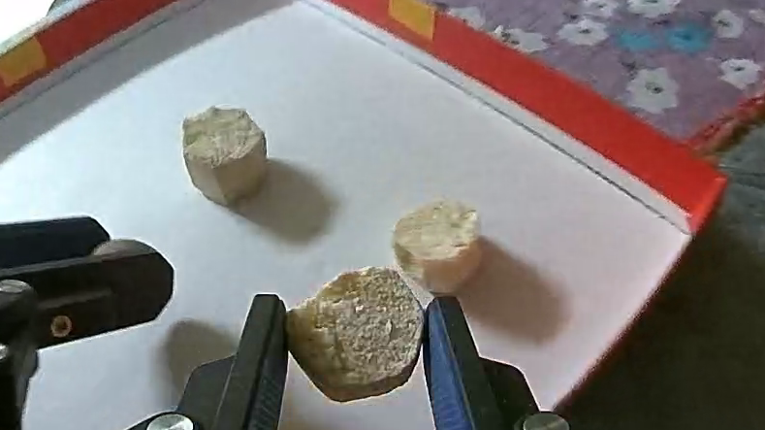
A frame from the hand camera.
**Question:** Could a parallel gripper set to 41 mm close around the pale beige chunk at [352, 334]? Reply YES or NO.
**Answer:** YES

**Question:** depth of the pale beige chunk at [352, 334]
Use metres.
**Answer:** The pale beige chunk at [352, 334] sits about 0.118 m away.

